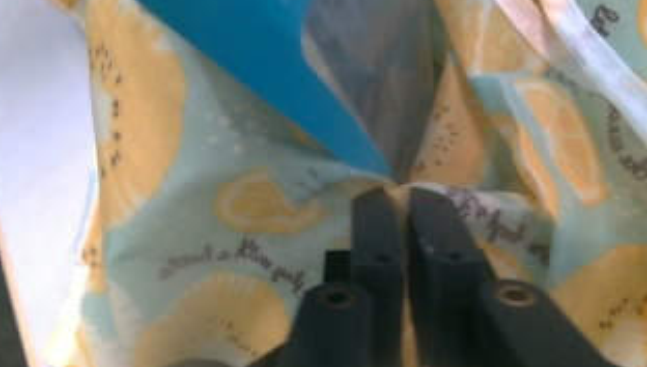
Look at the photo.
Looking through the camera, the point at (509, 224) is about 5 inches away.
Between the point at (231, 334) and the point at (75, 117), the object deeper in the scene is the point at (75, 117).
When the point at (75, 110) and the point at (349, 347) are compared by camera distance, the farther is the point at (75, 110).
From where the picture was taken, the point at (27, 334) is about 10 inches away.
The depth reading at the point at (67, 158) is 10 inches.
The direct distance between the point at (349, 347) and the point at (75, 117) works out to 10 inches.
